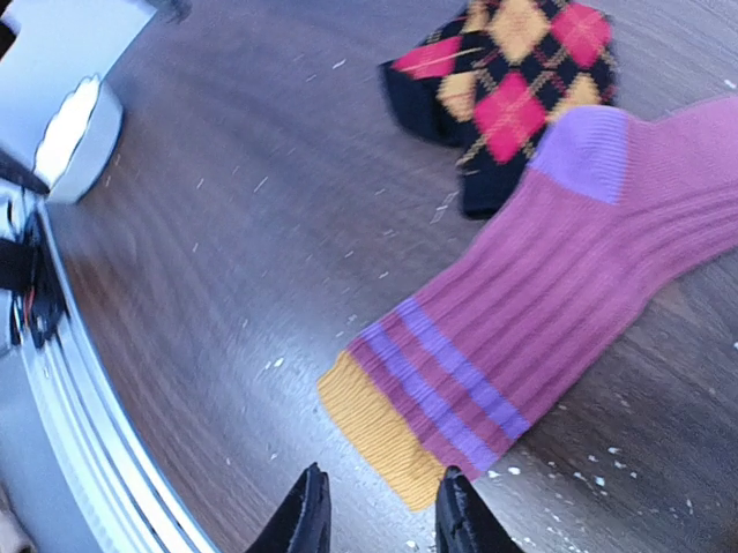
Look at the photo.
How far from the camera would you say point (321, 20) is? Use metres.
It's about 0.254 metres away.
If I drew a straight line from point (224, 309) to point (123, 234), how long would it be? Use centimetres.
Just about 14.3 centimetres.
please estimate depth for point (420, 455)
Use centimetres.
Its depth is about 15.6 centimetres.
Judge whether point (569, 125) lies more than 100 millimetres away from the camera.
yes
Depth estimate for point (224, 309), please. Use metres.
Somewhere near 0.223 metres.
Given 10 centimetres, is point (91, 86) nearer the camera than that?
no
